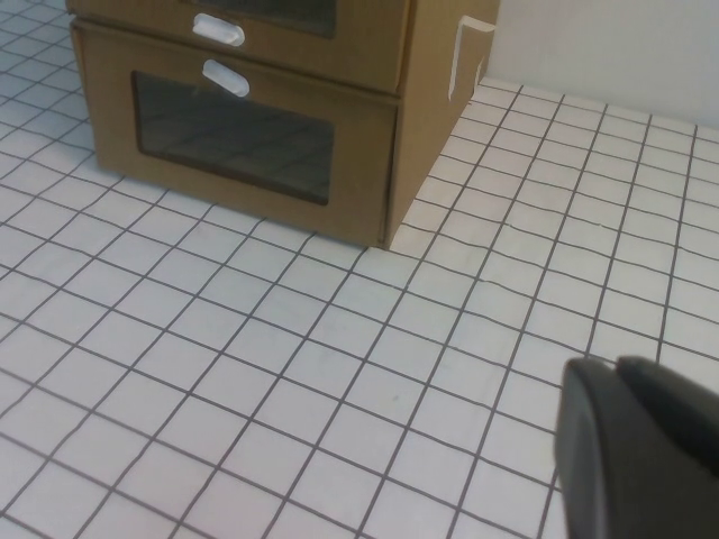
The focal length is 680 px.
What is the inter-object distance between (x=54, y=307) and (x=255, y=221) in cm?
17.6

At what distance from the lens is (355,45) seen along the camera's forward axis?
455mm

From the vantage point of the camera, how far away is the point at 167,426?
442 millimetres

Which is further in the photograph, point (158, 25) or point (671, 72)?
point (671, 72)

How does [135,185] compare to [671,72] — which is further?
[671,72]

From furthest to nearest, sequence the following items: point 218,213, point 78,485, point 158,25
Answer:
point 218,213
point 158,25
point 78,485

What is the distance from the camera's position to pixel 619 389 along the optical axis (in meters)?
0.098

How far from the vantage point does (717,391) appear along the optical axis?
0.485 meters

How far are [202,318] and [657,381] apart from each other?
1.443ft

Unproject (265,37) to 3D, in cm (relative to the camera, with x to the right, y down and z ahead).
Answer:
(-5.9, -16.8, 47.8)

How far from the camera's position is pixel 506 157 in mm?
686

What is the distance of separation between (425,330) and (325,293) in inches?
3.33

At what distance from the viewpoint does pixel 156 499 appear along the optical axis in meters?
0.406

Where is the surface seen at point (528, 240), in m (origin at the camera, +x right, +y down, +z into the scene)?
(0.155, -0.032, 0.593)

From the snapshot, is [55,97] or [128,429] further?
[55,97]

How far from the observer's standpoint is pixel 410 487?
1.373 ft

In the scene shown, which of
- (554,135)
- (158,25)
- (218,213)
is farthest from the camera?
(554,135)

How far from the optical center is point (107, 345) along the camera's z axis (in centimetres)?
48.9

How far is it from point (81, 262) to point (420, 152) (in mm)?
293

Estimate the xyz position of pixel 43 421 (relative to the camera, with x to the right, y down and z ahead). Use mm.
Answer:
(-198, 94, 441)

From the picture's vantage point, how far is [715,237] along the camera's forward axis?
0.609 meters

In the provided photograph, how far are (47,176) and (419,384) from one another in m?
0.399

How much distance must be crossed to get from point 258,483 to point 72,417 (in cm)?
13.3
